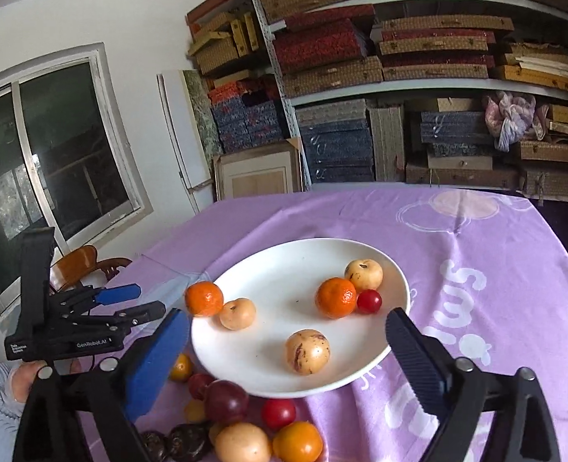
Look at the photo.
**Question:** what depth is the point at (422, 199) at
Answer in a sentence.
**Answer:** The point at (422, 199) has a depth from the camera of 50.8 cm.

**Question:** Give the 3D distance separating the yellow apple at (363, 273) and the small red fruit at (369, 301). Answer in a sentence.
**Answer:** The distance of the yellow apple at (363, 273) from the small red fruit at (369, 301) is about 3.6 cm.

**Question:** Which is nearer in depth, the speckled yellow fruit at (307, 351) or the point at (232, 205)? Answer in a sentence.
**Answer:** In this photo, of the speckled yellow fruit at (307, 351) and the point at (232, 205), the one closer to the camera is the speckled yellow fruit at (307, 351).

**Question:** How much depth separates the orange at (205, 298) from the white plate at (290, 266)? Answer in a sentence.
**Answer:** The additional distance from the camera to the white plate at (290, 266), beyond the orange at (205, 298), is 10.5 cm.

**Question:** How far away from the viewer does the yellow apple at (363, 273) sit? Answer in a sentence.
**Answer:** The camera is separated from the yellow apple at (363, 273) by 27.9 cm.

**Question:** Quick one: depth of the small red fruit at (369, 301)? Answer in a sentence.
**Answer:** In camera coordinates, the small red fruit at (369, 301) has a depth of 25.5 cm.

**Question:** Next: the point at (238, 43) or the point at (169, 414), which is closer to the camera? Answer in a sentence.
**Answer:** Of the point at (238, 43) and the point at (169, 414), the lower depth value goes to the point at (169, 414).

